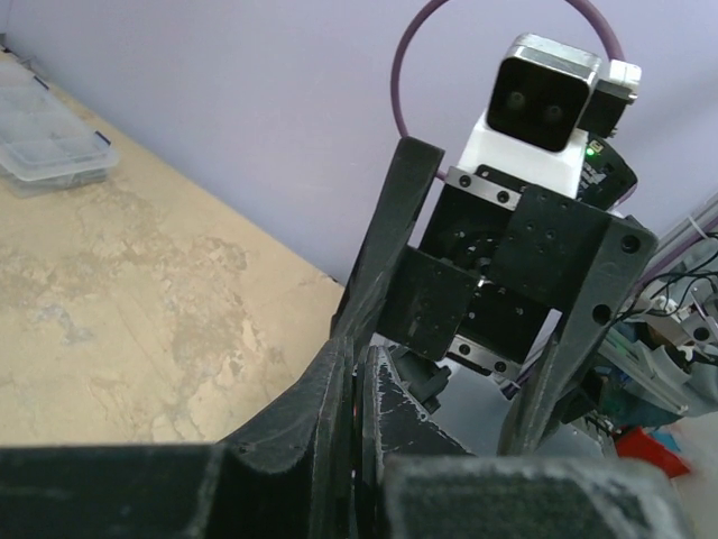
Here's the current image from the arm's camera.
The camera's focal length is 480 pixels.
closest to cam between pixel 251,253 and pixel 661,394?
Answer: pixel 251,253
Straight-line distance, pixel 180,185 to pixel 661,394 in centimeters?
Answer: 130.3 centimetres
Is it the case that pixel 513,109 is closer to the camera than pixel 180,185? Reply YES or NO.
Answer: YES
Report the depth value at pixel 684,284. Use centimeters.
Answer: 72.7 centimetres
